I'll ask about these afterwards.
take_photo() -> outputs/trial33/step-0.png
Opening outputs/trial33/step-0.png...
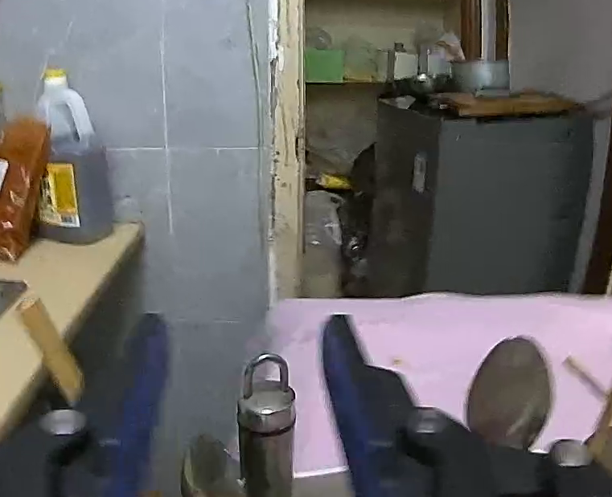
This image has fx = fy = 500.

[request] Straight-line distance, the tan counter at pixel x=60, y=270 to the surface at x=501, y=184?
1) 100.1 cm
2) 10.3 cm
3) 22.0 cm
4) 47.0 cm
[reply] 1) 100.1 cm
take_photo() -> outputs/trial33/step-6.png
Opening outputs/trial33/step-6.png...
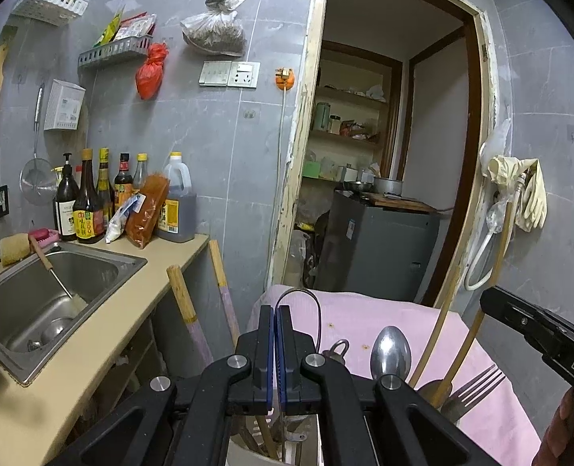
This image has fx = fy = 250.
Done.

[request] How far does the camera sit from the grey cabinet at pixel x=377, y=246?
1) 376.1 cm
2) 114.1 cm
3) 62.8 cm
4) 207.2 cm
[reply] 2) 114.1 cm
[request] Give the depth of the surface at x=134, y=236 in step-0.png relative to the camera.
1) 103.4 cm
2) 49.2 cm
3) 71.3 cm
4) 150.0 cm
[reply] 3) 71.3 cm
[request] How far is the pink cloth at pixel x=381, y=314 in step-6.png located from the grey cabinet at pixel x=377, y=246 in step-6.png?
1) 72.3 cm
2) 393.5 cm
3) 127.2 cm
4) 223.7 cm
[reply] 1) 72.3 cm
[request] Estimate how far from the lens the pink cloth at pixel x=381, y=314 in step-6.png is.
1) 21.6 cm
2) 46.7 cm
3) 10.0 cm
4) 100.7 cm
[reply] 2) 46.7 cm
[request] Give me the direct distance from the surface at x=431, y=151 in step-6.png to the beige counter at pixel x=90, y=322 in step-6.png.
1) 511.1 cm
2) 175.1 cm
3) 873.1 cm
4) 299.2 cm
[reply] 2) 175.1 cm
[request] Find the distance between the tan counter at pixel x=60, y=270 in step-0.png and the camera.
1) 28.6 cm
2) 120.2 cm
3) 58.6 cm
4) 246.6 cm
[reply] 3) 58.6 cm
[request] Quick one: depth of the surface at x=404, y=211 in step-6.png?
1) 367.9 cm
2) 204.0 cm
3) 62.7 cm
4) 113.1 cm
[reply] 4) 113.1 cm
